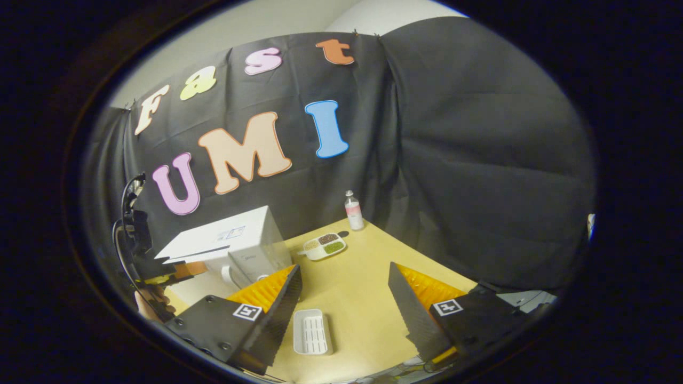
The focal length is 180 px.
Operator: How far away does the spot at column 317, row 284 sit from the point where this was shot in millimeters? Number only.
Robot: 452
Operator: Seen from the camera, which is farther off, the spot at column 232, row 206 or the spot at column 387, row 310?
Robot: spot at column 232, row 206
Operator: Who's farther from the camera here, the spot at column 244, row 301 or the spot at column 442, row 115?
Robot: spot at column 442, row 115
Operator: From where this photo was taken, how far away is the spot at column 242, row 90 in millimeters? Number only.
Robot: 550
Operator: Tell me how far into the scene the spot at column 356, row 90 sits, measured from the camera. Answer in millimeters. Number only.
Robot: 728
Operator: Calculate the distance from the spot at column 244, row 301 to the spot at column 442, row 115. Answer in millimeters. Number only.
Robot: 878
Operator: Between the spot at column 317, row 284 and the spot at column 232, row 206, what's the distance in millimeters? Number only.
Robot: 526
